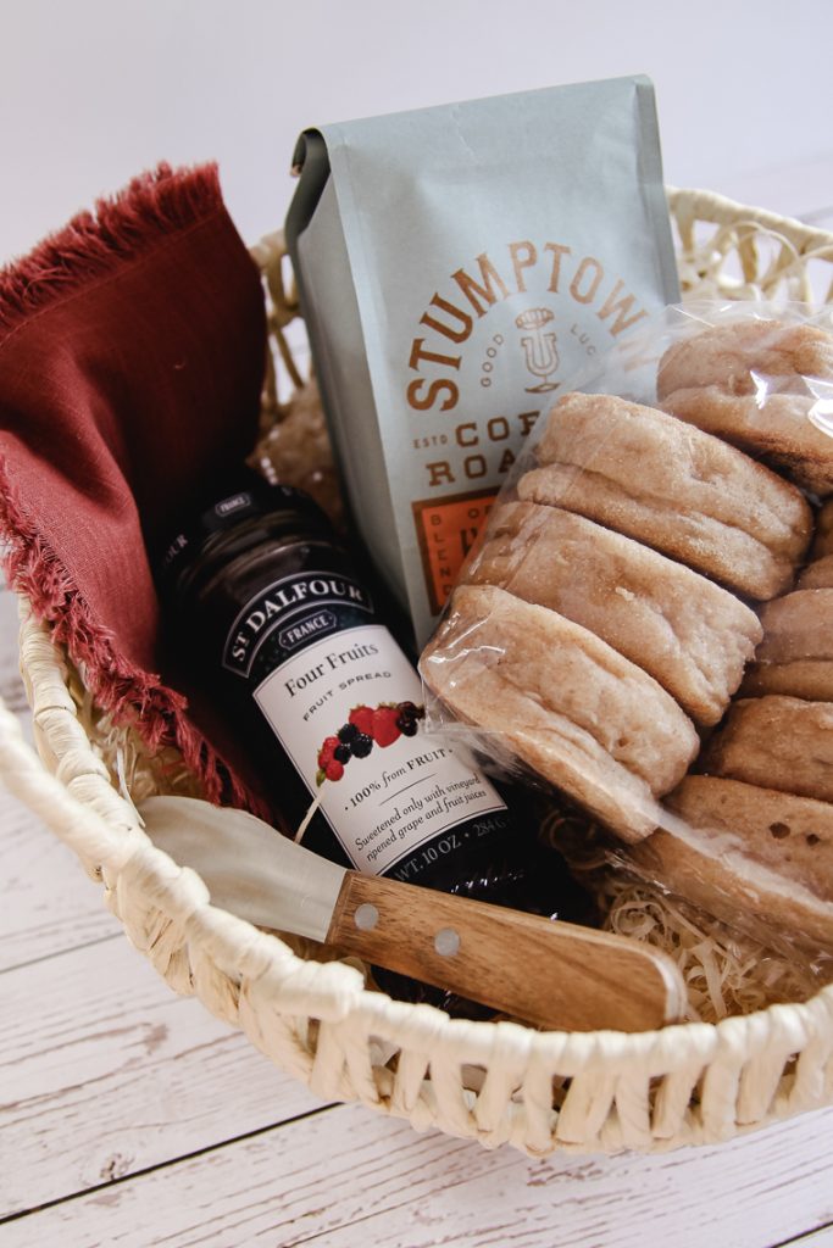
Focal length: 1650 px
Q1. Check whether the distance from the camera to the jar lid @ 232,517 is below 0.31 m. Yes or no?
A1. no

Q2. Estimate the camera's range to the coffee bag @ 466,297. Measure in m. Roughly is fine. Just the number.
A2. 0.50

